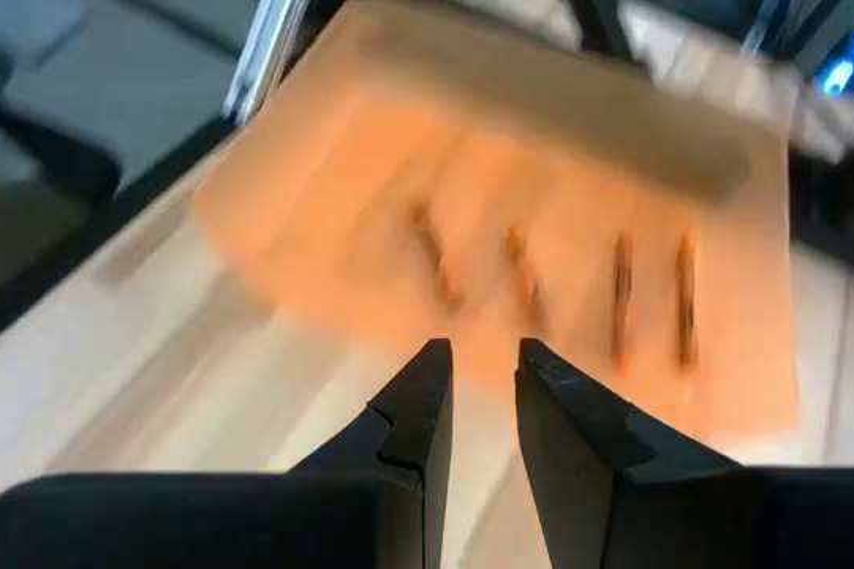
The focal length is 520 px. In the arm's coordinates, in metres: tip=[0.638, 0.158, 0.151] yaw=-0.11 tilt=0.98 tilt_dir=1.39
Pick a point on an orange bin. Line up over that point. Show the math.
Orange bin: pixel (321, 206)
Spot straight below the gripper: (431, 507)
Offset right in the image ≈ -0.066 m
Offset up in the image ≈ 0.152 m
Image right, in the arm's axes = (cos(yaw), sin(yaw)) = (cos(-0.11), sin(-0.11)) = (0.994, -0.110)
Image up, in the arm's axes = (-sin(yaw), cos(yaw)) = (0.110, 0.994)
Move = offset right × image right + offset up × image up = -0.066 × (0.994, -0.110) + 0.152 × (0.110, 0.994) = (-0.049, 0.158) m
Goal = tip + move = (0.638, 0.158) + (-0.049, 0.158) = (0.589, 0.316) m
Length of the move = √((-0.049)² + 0.158²) = 0.165 m
Lined up before the move (within 0.02 m)? 0.165 ≥ 0.02, so no
